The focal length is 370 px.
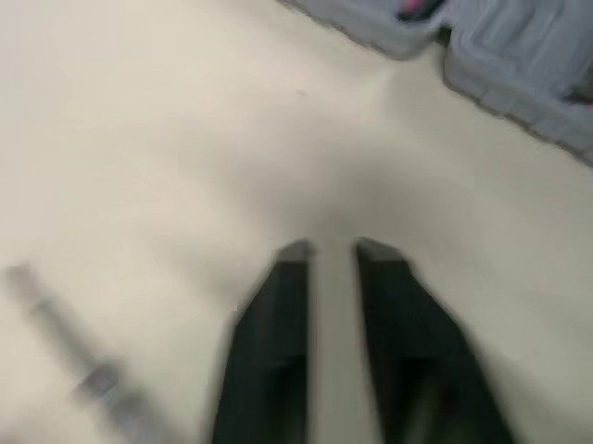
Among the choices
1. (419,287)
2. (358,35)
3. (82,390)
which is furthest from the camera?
(358,35)

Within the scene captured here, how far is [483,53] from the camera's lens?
179 millimetres

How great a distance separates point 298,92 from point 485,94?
8.9cm

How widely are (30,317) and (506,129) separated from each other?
0.731ft

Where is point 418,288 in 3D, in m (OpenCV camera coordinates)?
(0.024, 0.014, 0.072)

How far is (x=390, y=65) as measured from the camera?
7.33 inches

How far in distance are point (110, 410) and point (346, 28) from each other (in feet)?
0.659

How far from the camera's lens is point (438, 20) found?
183 mm

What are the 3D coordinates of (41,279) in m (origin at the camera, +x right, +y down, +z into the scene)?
(-0.106, 0.025, 0.150)

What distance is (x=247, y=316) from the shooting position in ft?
0.232

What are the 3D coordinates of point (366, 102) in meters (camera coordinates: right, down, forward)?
(0.034, -0.058, 0.179)

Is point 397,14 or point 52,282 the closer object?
point 52,282

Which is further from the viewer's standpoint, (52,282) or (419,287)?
(52,282)

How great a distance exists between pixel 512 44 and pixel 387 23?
0.064 metres

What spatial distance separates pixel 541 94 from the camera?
0.557 feet

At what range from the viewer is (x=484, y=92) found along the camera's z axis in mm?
172

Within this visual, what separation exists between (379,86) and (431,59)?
3.2 cm

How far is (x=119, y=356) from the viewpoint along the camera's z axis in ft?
0.451

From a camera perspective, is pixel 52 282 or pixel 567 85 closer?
pixel 52 282

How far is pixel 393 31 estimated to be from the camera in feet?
0.592

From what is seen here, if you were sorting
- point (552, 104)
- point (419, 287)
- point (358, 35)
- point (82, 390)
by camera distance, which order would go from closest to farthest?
point (419, 287), point (82, 390), point (552, 104), point (358, 35)

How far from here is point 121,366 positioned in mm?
136

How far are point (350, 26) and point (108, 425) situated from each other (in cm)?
20.5
